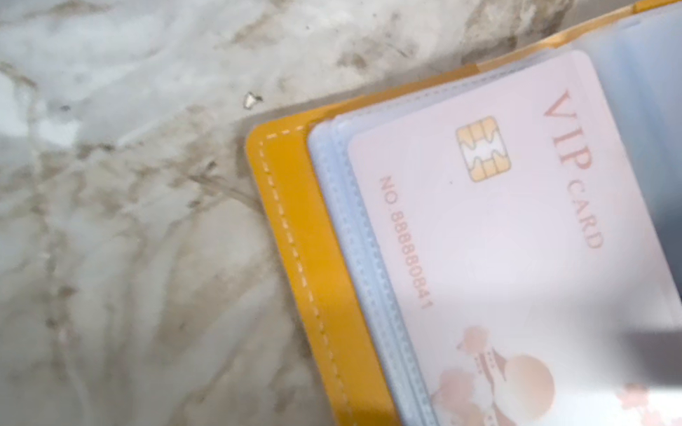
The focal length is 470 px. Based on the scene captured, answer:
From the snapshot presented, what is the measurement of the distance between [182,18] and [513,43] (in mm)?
82

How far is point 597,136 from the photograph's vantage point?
90mm

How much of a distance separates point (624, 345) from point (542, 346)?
17 mm

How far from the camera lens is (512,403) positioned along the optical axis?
90 mm

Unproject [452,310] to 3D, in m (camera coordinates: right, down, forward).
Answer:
(0.023, 0.018, 0.093)

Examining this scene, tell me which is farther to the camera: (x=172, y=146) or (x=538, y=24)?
(x=538, y=24)

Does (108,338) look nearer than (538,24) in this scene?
Yes

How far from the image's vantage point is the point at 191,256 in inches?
3.99

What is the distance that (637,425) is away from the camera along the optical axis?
8.7 centimetres

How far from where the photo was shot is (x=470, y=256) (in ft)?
0.303

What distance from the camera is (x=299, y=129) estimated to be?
4.03 inches

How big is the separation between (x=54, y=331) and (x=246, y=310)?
33 mm

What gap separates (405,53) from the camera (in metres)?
0.117

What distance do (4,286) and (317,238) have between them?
5.6 centimetres

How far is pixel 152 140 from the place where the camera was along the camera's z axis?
0.341 feet

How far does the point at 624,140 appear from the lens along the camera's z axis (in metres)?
0.101

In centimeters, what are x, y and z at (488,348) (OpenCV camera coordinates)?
(3.0, 2.5, 9.1)

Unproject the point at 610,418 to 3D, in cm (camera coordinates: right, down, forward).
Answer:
(5.4, 3.8, 8.7)

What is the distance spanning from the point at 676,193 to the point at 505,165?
4.6 cm

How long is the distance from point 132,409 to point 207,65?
0.066 m
